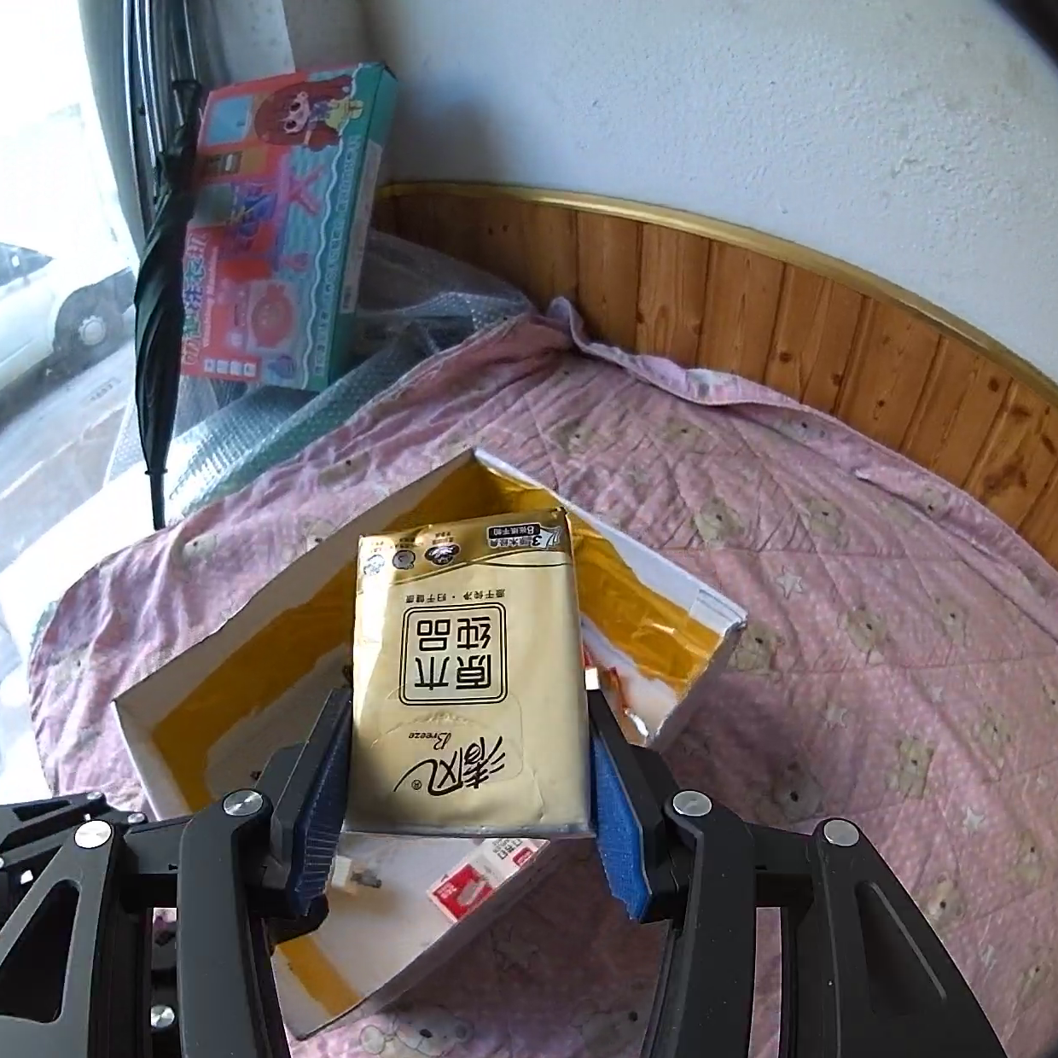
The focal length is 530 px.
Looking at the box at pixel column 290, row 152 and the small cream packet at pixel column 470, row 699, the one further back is the box.
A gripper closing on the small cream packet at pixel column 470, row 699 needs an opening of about 5 cm.
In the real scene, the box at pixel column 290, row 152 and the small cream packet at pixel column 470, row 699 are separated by 74 cm, point to point.
